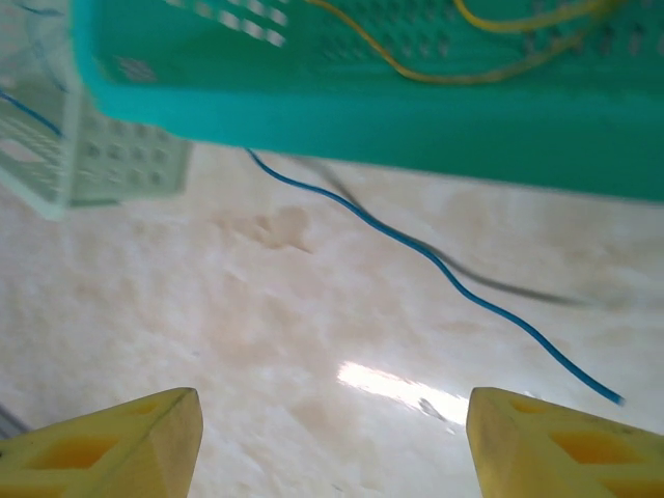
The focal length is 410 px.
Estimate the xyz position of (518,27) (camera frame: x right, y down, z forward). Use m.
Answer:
(0.075, -0.091, 0.163)

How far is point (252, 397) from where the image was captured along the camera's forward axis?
27.4 cm

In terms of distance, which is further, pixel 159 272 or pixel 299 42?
pixel 159 272

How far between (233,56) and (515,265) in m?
0.162

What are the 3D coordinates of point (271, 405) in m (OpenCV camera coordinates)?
(-0.040, 0.099, 0.265)

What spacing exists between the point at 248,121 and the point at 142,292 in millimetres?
261

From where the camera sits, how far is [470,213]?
18.6 centimetres

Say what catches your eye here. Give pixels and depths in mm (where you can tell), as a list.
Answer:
- loose blue cable (448,275)
- teal basket (363,114): 94 mm

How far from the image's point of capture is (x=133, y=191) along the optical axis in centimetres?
25.8

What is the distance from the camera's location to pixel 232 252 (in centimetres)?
27.0

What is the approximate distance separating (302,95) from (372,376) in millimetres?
163

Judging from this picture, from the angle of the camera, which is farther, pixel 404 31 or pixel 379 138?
pixel 404 31

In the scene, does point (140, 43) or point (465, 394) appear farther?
point (465, 394)

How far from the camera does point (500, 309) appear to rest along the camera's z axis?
7.22 inches

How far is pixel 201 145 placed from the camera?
0.907ft

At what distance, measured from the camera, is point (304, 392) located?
0.249 meters

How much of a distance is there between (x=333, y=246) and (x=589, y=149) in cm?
16.2

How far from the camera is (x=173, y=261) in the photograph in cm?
30.5
